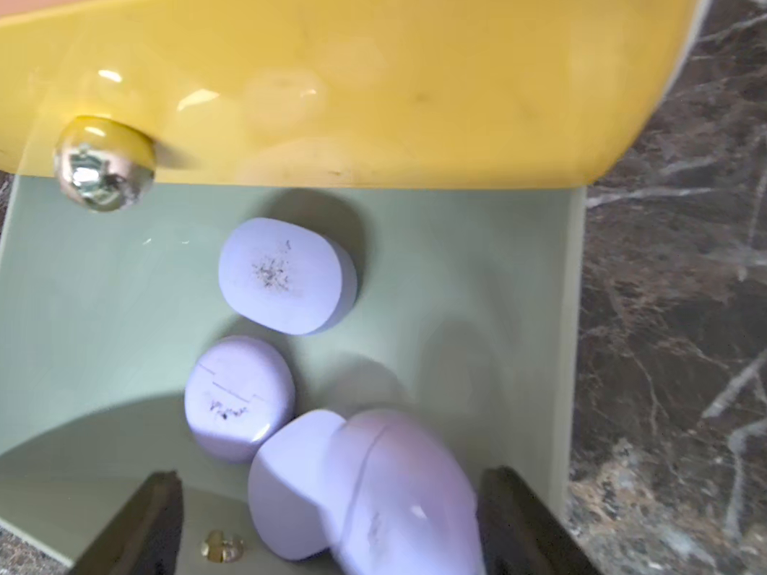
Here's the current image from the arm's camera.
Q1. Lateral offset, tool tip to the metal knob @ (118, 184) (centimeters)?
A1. Roughly 4.3cm left.

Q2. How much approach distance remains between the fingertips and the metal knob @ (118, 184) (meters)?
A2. Around 0.030m forward.

